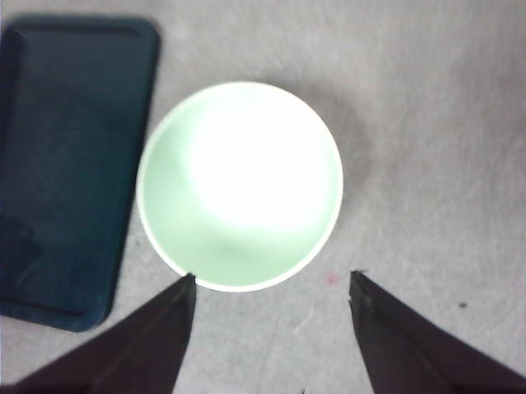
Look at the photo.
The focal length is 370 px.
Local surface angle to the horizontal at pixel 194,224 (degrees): 66
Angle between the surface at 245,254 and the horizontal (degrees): 58
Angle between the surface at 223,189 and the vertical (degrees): 88
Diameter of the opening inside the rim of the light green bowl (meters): 0.129
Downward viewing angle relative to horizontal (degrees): 78
